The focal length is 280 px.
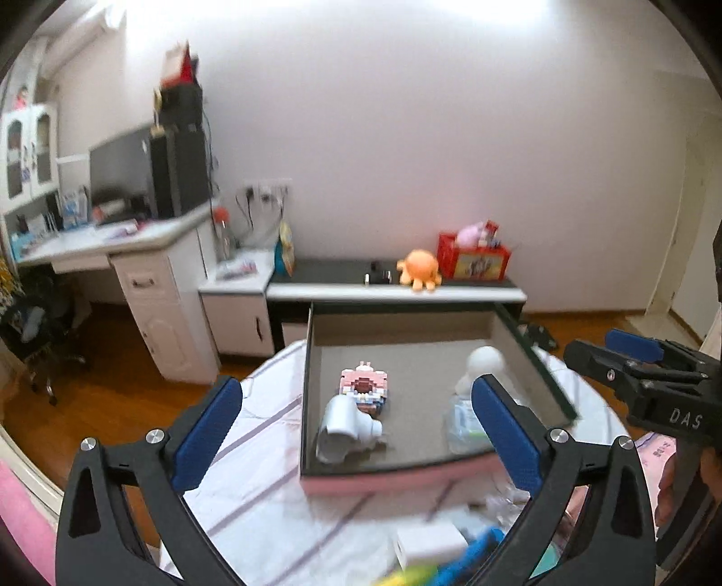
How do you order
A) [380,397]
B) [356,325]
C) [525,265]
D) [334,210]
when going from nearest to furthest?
[380,397] < [356,325] < [334,210] < [525,265]

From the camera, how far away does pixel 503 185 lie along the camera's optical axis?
4.002ft

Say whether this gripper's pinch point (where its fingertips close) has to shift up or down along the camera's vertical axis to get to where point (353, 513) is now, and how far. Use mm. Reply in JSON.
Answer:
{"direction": "down", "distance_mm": 153}

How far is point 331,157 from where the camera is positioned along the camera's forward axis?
1.14 metres

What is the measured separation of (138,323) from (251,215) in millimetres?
733

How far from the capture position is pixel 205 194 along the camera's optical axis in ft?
3.56

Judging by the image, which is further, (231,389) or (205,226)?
(205,226)

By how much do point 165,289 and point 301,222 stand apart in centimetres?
70.2

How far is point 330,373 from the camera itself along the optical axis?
1.088 ft

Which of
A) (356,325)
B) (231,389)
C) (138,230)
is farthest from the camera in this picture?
(138,230)

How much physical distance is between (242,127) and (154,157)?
44.8 cm

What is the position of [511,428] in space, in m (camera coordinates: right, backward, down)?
(0.051, -0.073, 0.043)

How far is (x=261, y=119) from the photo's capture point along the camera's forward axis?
1023 mm

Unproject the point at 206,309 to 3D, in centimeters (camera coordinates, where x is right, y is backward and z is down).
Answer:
(-63.3, -107.3, 5.5)

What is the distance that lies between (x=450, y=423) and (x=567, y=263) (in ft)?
6.04

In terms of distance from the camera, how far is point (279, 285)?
44.59 inches

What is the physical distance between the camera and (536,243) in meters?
1.39

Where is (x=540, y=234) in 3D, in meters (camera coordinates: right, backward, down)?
(1.114, -1.361, -0.370)

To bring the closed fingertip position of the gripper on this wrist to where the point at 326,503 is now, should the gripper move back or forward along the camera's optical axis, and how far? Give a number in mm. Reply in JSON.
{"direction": "forward", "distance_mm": 64}

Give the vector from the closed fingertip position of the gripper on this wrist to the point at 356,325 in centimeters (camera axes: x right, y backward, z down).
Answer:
(0.3, -24.8, 0.4)

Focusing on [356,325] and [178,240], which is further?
[178,240]

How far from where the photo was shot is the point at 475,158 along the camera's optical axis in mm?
1151

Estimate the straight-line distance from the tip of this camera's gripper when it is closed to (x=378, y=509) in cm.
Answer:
16.5

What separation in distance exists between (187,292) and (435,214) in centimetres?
117.1

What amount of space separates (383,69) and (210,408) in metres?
1.36

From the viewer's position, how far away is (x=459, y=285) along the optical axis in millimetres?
1186

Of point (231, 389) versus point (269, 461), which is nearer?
point (231, 389)
